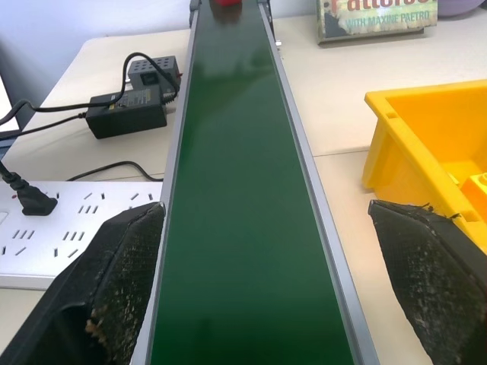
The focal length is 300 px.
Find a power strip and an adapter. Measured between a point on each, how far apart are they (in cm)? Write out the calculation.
Power strip: at (39, 246), depth ≈ 22.0 cm
Adapter: at (139, 112), depth ≈ 34.2 cm
Difference across the image ≈ 13.3 cm
Depth difference = 34.2 - 22.0 = 12.2 cm
Distance = √(difference across the image² + depth difference²) = √(13.3² + 12.2²) = 18.0 cm
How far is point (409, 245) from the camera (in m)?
0.08
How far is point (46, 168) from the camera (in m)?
0.33
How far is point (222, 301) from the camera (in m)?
0.13
